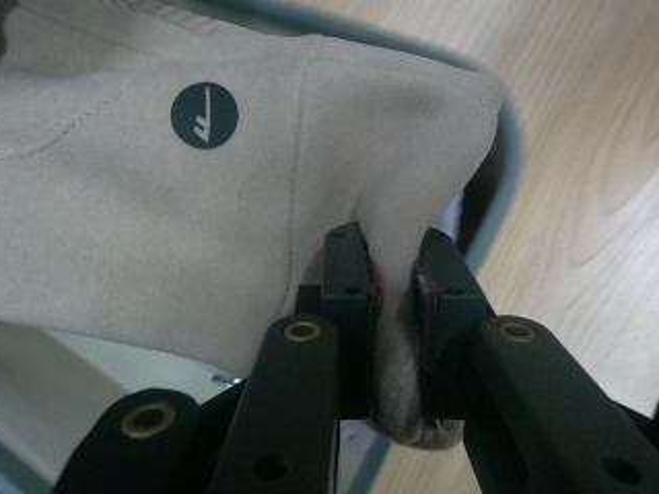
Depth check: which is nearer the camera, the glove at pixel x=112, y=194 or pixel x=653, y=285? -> glove at pixel x=112, y=194
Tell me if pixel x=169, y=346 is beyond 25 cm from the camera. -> No
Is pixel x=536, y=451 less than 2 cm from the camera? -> No
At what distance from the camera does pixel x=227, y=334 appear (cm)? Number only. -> 13.0
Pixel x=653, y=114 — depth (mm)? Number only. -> 202
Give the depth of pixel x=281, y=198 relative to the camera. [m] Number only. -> 0.137
